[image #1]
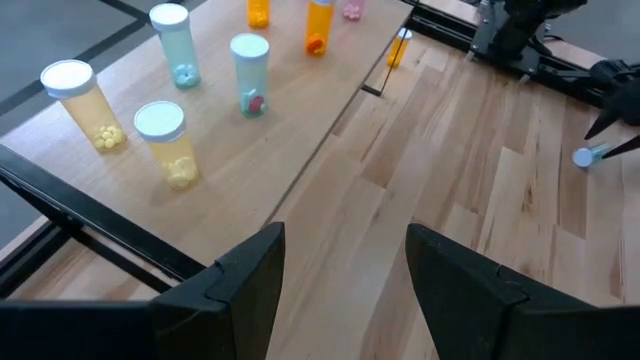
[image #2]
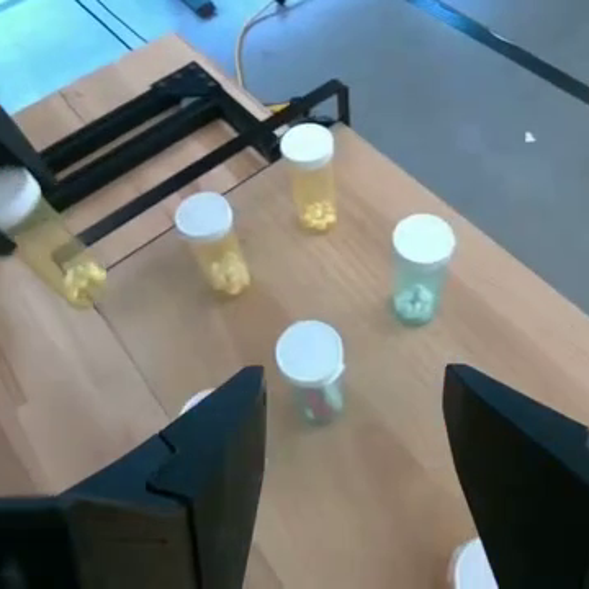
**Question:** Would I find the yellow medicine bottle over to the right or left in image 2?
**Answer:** Left

